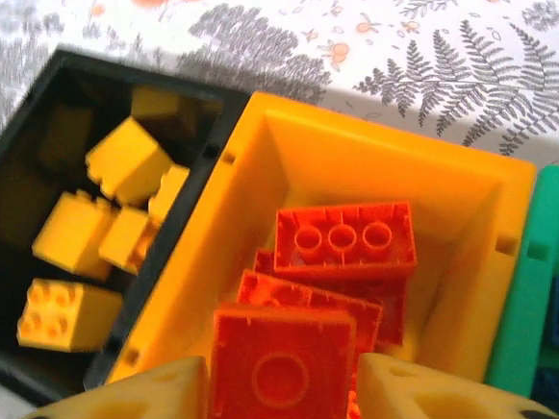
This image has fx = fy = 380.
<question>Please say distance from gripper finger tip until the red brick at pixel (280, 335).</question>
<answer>Roughly 0.014 m.</answer>
